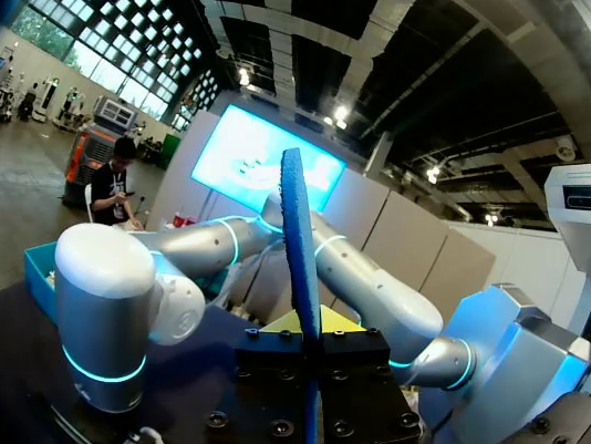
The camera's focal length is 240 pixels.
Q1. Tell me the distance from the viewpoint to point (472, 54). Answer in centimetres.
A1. 248 centimeters

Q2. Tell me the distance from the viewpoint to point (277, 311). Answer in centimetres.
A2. 223 centimeters

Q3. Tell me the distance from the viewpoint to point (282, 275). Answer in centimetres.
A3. 219 centimeters

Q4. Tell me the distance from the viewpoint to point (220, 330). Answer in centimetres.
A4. 87 centimeters

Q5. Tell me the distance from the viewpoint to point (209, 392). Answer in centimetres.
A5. 52 centimeters

